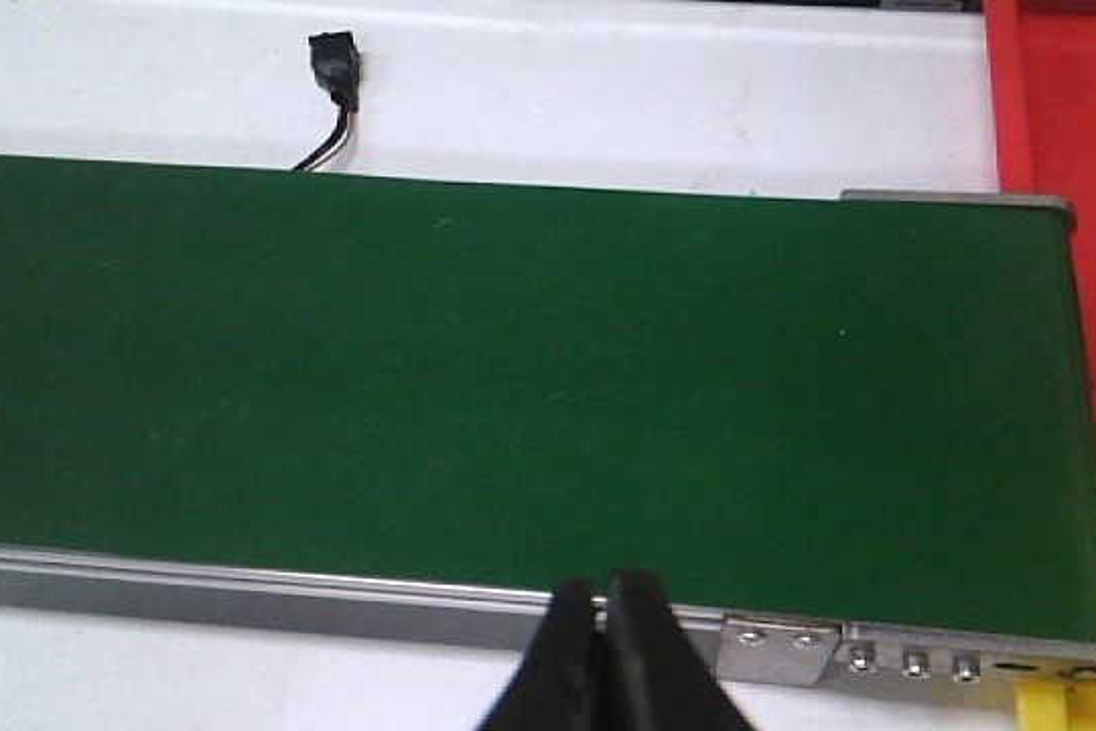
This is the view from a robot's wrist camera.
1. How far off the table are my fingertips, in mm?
I'd estimate 232 millimeters.
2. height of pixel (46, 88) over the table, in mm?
Its height is 0 millimeters.
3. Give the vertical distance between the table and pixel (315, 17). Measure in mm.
Its height is 0 millimeters.
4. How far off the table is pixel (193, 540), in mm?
Its height is 69 millimeters.
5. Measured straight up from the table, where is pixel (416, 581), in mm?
It's 68 millimeters up.
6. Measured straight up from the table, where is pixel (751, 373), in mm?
It's 68 millimeters up.
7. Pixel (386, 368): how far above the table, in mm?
Its height is 68 millimeters.
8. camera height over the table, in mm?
It's 350 millimeters up.
